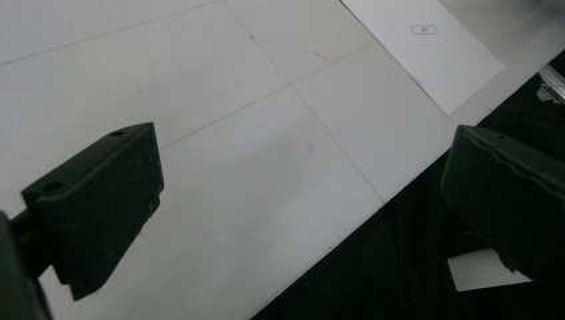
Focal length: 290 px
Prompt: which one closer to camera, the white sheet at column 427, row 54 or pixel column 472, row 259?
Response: pixel column 472, row 259

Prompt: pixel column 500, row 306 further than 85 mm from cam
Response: Yes

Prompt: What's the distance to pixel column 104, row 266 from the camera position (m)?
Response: 0.066

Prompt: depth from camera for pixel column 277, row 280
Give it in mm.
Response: 159

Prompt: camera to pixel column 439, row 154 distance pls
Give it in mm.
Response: 221

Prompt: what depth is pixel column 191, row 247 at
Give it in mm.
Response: 154

